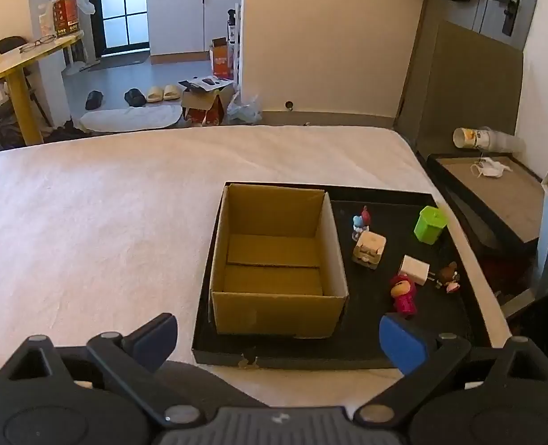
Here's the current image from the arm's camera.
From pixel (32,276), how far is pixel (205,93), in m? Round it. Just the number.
1.32
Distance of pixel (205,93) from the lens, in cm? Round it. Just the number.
154
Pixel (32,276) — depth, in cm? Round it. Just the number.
44
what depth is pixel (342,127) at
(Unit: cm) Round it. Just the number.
81
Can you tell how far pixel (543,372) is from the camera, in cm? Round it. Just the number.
6
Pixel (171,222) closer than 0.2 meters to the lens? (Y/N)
N.
